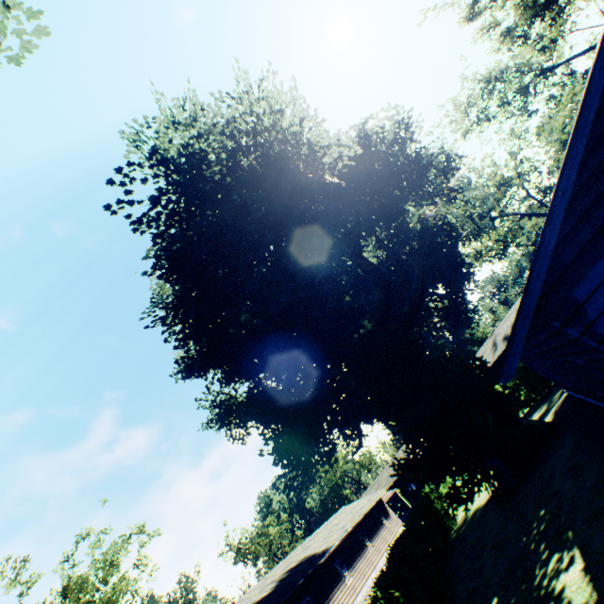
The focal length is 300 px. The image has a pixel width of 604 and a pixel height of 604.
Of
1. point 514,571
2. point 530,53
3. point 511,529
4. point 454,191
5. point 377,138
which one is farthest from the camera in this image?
point 530,53

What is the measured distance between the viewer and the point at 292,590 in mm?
19234

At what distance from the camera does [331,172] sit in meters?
13.2

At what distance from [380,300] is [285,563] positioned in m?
24.3

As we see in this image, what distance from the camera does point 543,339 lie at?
6.81 m

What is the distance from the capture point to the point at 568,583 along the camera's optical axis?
22.5 feet

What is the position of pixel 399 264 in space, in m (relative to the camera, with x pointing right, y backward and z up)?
(8.05, -24.89, 3.07)

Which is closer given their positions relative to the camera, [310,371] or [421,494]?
[310,371]

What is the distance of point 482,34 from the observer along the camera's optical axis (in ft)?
80.4

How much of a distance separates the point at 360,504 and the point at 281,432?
21.6 metres

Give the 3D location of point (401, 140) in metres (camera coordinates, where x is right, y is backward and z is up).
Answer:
(6.23, -18.91, 10.13)

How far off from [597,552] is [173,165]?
58.3ft

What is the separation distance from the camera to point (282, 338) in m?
20.1

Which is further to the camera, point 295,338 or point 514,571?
point 295,338

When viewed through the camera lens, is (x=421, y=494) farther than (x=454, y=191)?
Yes

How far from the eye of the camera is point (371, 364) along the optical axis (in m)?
17.7

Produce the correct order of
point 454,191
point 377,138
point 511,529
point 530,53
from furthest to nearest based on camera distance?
point 530,53 > point 377,138 > point 454,191 > point 511,529

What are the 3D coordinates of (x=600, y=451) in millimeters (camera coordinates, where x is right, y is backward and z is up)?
(9929, -10039, -4972)

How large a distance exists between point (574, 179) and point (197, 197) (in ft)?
43.4

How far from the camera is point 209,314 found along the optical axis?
2294 cm

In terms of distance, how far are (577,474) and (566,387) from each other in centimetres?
781

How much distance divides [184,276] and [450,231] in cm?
2057

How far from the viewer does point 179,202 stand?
43.9ft
